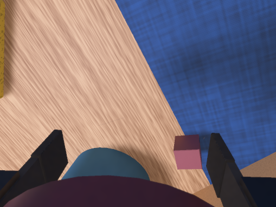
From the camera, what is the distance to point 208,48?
0.531 feet

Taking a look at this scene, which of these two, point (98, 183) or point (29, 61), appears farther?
point (29, 61)

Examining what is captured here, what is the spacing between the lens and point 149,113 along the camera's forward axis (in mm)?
206

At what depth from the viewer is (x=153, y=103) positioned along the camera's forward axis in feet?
0.653

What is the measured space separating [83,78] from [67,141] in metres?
0.097

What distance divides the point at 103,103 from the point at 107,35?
73 millimetres

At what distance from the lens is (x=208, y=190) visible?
0.745 feet

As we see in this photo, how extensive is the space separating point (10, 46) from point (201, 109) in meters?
0.210

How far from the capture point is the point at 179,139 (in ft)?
0.668

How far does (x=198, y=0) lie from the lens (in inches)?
5.85

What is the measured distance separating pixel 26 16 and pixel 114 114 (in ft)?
0.419

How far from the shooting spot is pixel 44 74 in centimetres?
21.5

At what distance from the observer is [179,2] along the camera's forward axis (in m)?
0.152

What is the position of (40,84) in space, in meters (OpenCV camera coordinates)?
(-0.110, -0.022, 0.223)

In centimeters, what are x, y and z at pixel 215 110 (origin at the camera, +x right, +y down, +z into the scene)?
(7.7, 0.7, 18.6)
